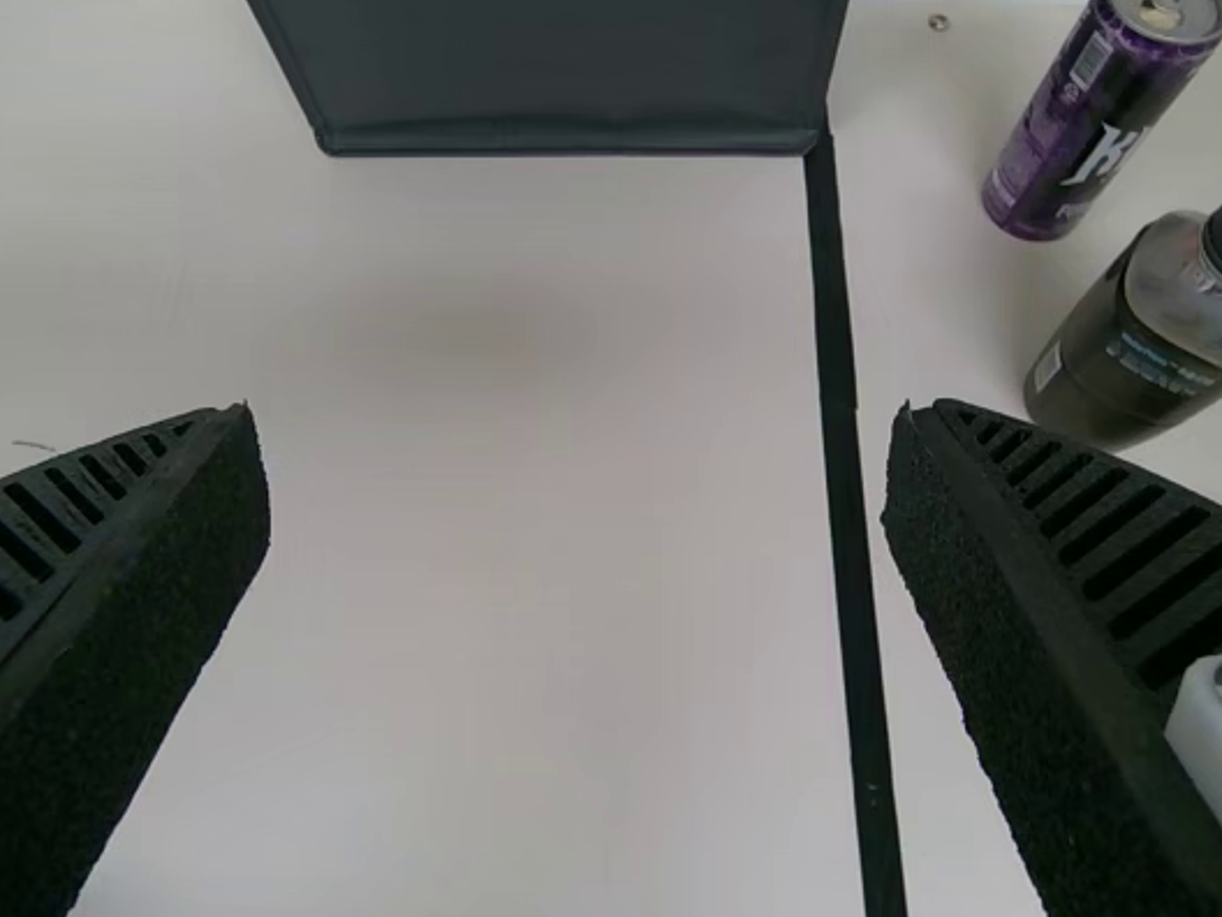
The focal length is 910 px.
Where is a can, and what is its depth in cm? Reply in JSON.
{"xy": [1158, 17], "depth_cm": 39.0}
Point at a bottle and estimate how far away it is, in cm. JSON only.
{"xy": [1188, 313], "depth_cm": 35.2}
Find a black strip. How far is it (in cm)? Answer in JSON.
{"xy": [880, 855], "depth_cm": 38.3}
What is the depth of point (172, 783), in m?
0.390
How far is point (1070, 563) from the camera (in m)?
0.084
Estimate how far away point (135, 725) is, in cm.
8.2
